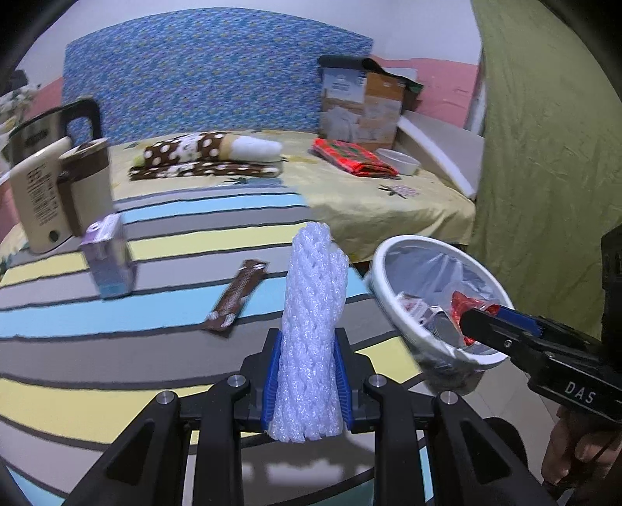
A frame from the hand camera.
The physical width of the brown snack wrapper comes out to 2.4 centimetres.
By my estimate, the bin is 24.6 centimetres from the camera.
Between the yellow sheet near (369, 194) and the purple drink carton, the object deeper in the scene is the yellow sheet.
